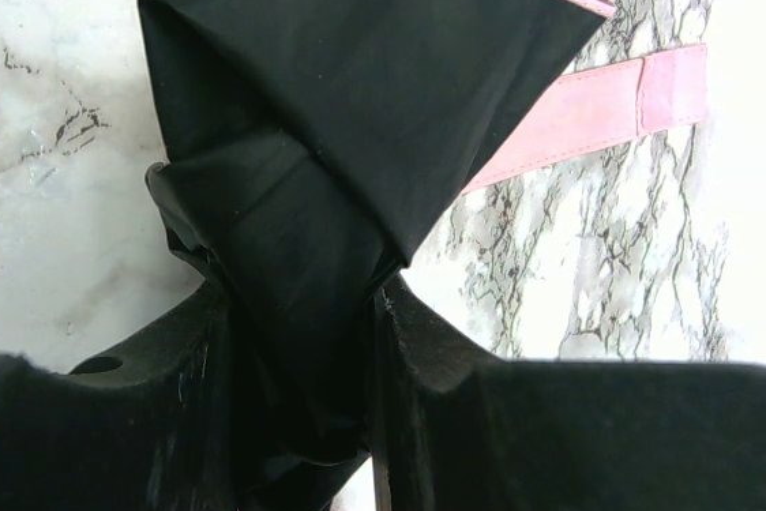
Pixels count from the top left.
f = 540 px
[request] How far apart are the fingertips and the pink strap located at <592, 111>, in inches? Digits only.
[reply] 4.7
